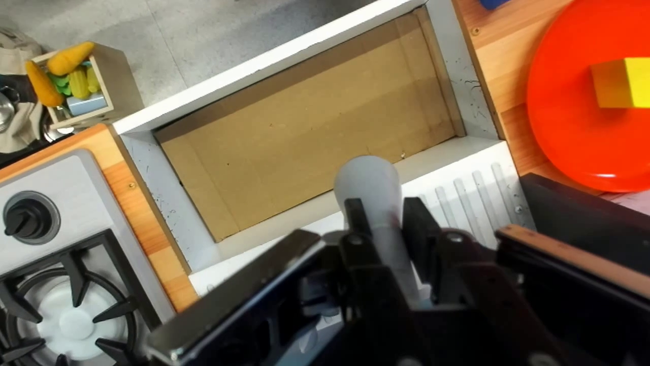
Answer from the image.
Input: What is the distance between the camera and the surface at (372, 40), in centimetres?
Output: 40.9
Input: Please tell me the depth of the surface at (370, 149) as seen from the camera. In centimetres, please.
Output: 44.2
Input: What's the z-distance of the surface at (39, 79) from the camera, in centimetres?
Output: 74.1
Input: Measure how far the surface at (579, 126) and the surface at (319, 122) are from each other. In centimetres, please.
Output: 25.3
